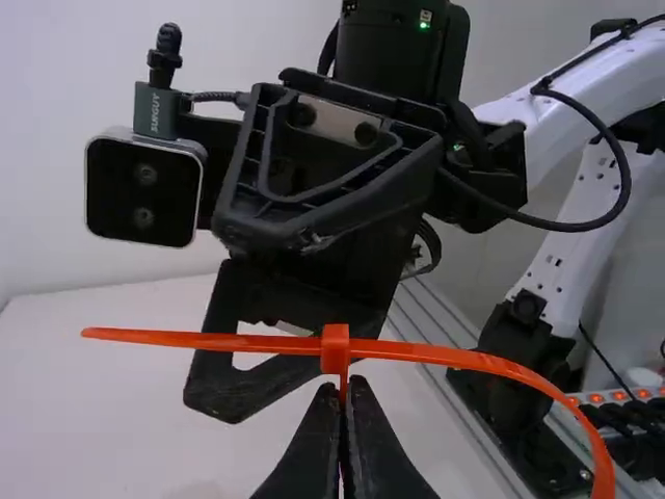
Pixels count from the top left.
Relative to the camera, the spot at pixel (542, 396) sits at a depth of 44.2 cm.
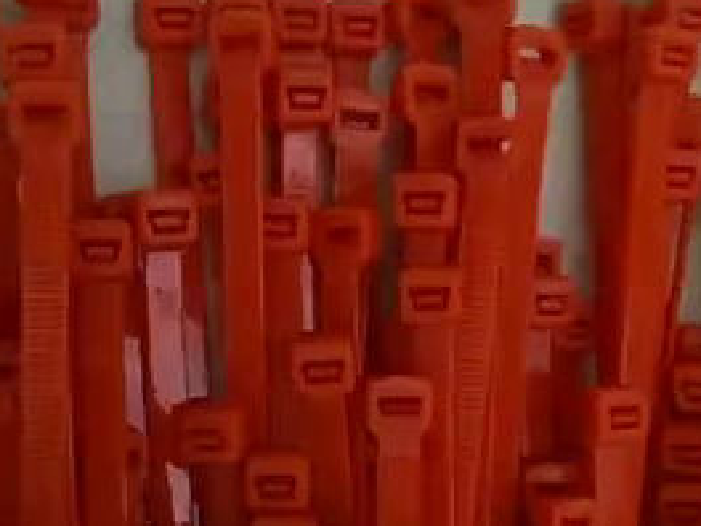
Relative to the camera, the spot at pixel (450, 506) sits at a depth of 15.3 cm.
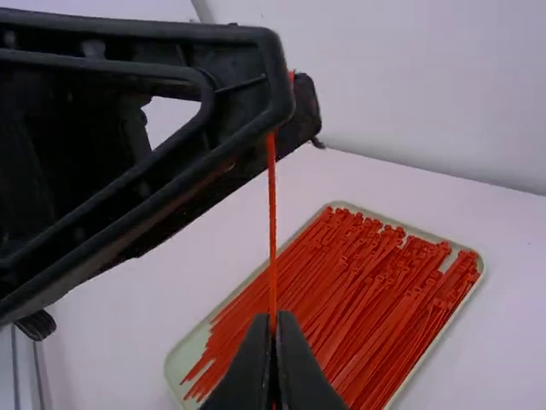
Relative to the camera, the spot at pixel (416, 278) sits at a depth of 40.7 cm.
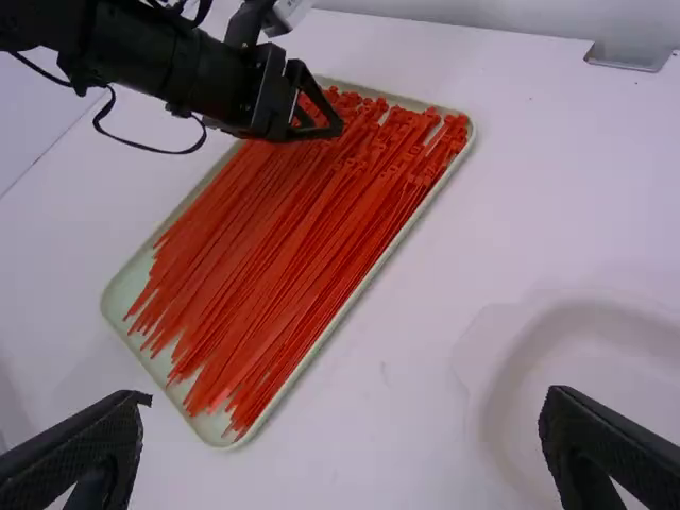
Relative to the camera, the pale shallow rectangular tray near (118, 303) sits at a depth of 45.4 cm.
